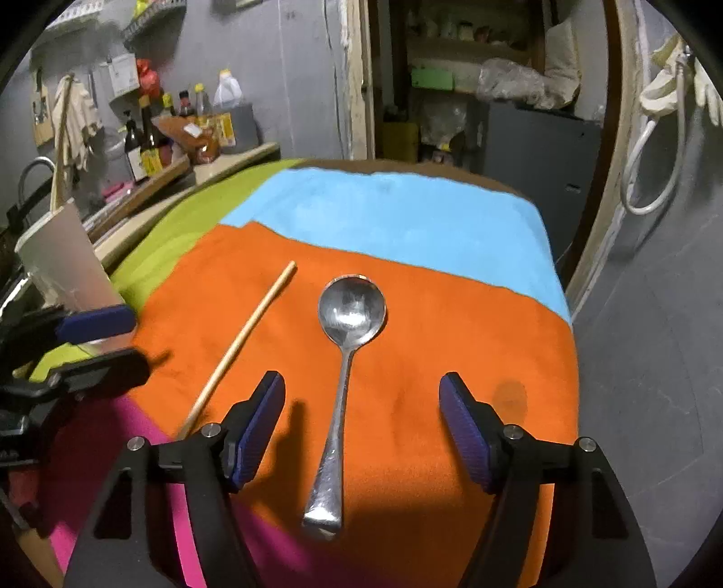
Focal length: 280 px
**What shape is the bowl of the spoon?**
Round

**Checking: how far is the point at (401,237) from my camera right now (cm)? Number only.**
23.7

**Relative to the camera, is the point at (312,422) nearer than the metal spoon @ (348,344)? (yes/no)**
Yes

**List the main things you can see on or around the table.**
Spoon, thin wooden stick, white cup, colorful cloth, bottles, gripper fingers

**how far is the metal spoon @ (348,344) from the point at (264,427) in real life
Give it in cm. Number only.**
8.6

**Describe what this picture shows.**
A black gripper is over a table covered with a colorful cloth, where a metal spoon and a thin wooden stick lie, with bottles on a ledge and an open doorway behind.

